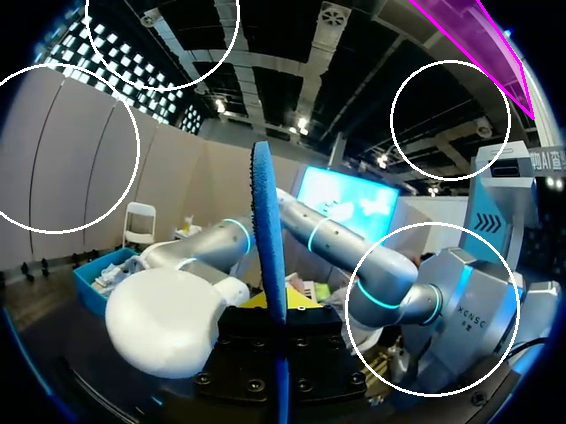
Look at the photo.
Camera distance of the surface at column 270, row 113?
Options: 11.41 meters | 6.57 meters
6.57 meters

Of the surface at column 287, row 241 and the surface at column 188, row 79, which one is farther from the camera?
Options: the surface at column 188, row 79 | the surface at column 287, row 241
the surface at column 188, row 79

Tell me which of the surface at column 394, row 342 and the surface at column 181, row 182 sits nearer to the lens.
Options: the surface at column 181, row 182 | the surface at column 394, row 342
the surface at column 394, row 342

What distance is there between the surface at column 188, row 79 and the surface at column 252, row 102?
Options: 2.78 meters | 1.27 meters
2.78 meters

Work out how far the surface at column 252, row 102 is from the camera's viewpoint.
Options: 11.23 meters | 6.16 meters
6.16 meters

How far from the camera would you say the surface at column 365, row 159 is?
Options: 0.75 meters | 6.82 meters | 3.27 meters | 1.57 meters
6.82 meters

